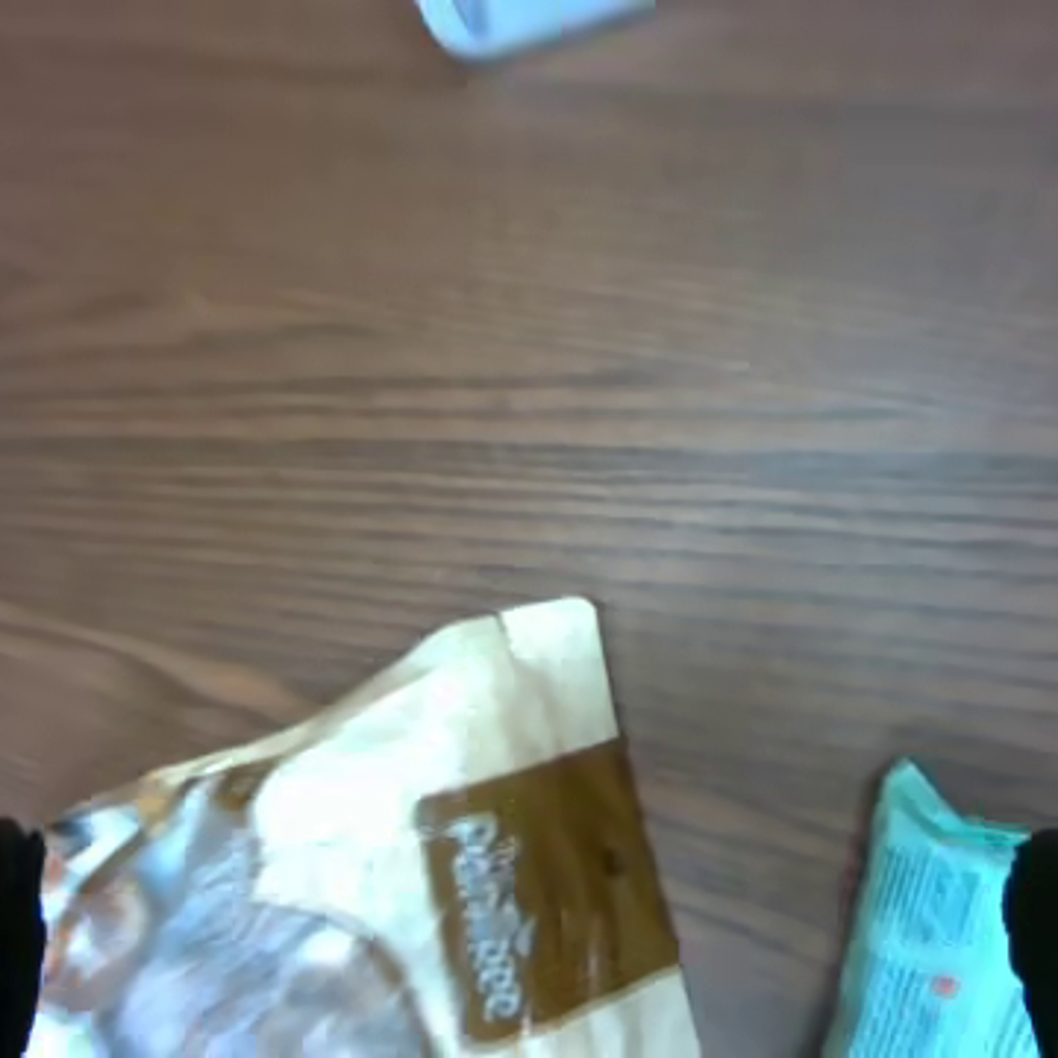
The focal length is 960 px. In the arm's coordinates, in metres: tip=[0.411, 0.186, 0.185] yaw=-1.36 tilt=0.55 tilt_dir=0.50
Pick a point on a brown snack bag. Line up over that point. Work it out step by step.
Brown snack bag: at (357, 891)
Going straight down, the gripper lands at: (668, 703)
Error right in the image ~ -0.084 m
Error up in the image ~ -0.050 m
Image right, in the arm's axes = (cos(yaw), sin(yaw)) = (cos(-1.36), sin(-1.36)) = (0.209, -0.978)
Image up, in the arm's axes = (-sin(yaw), cos(yaw)) = (0.978, 0.209)
Move = error right * image right + error up * image up = -0.084 * (0.209, -0.978) + (-0.050) * (0.978, 0.209) = (-0.066, 0.072) m
New position = tip + move = (0.411, 0.186) + (-0.066, 0.072) = (0.345, 0.258) m
Length of the move = sqrt((-0.066)**2 + 0.072**2) = 0.098 m
Lined up before moving (within 0.02 m)? 0.098 >= 0.02, so no
